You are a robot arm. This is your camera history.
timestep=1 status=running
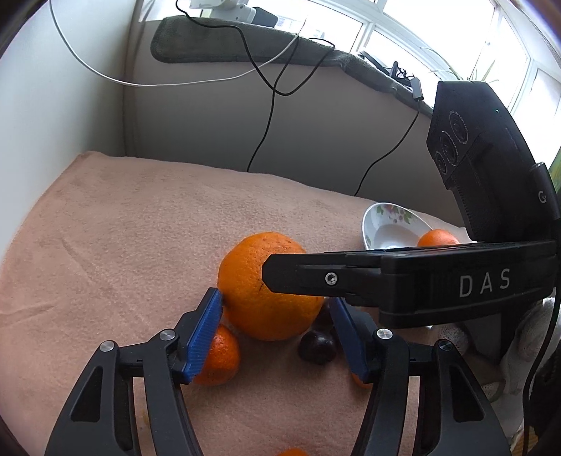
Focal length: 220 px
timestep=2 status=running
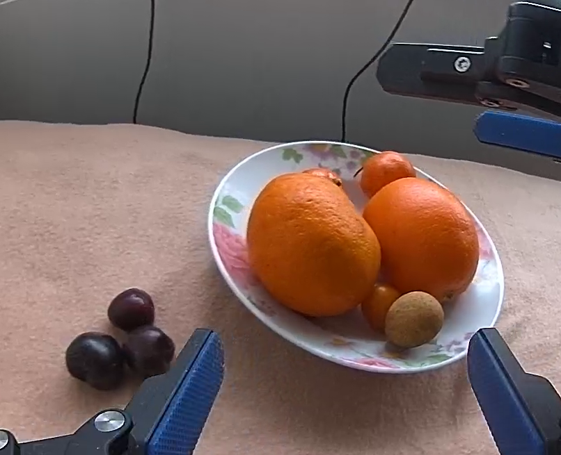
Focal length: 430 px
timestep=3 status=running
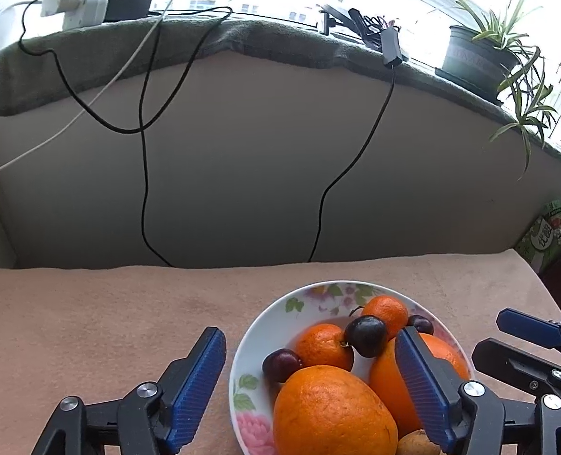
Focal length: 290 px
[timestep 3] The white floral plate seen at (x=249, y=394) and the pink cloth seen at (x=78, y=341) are 13.6 cm apart.
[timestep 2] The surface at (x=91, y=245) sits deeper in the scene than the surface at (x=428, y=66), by 11.4 cm.
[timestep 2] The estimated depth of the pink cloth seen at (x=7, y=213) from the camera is 23.8 cm.
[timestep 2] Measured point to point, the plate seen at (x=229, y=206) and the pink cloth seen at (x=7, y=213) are 15.0 cm apart.
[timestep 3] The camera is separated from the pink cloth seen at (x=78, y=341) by 16.8 cm.
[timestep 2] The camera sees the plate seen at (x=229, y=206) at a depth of 24.5 cm.
